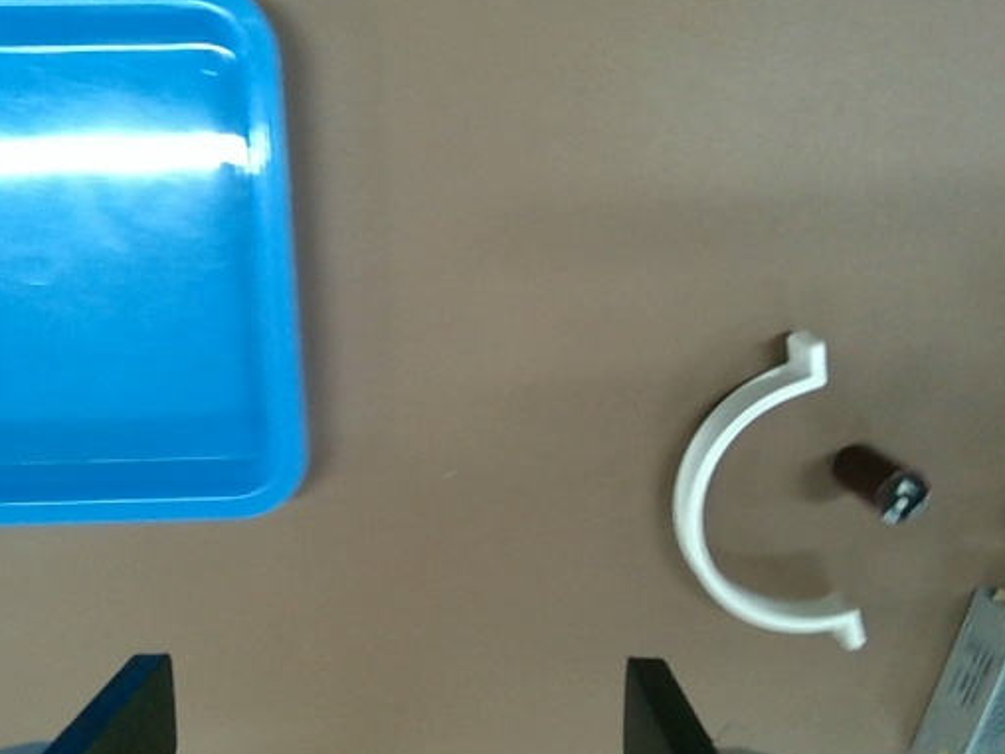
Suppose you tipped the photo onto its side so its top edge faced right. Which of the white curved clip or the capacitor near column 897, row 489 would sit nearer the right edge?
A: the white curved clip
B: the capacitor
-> A: the white curved clip
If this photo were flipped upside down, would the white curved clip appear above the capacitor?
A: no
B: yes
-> A: no
